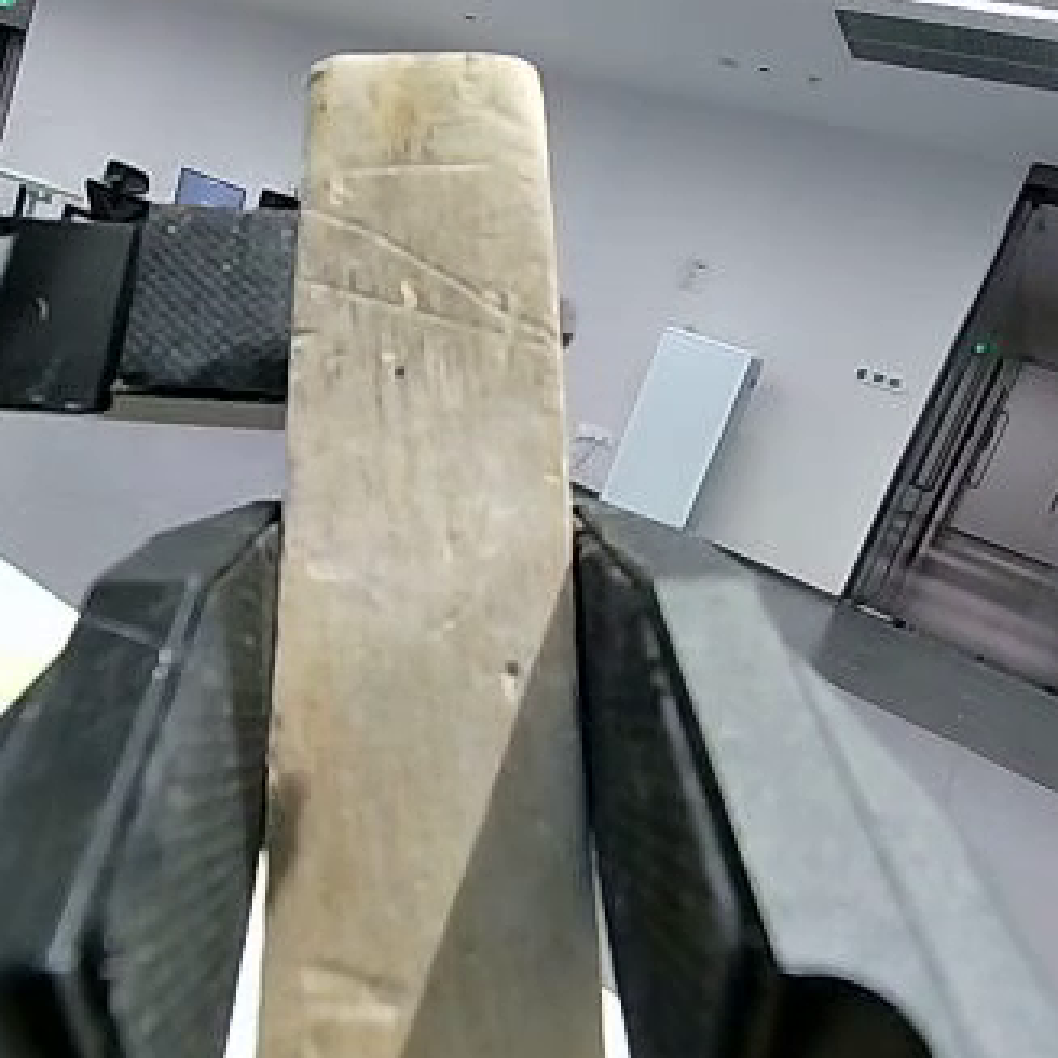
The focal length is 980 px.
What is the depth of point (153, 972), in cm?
6.2
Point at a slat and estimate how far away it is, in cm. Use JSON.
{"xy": [418, 247], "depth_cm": 10.6}
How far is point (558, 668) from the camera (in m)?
0.089
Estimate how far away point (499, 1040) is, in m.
0.081
